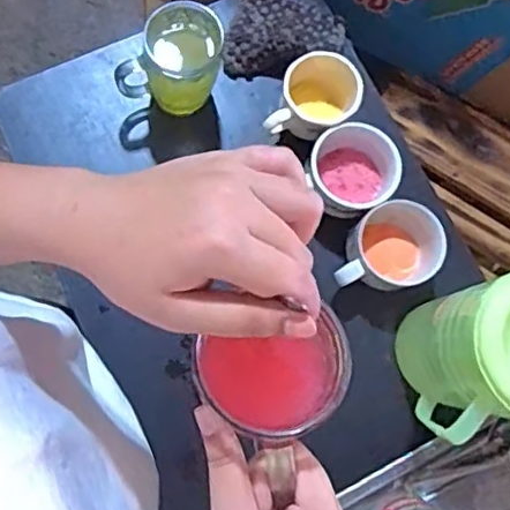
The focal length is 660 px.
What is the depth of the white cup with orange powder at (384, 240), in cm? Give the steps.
Endpoints: (346, 245), (447, 245)
Real span ≈ 10.0 cm
Span in pixels = 447 - 346 = 101 px
Distance from the camera = focal length * real span / span in pixels = 660 * 10.0 / 101 = 65.3 cm
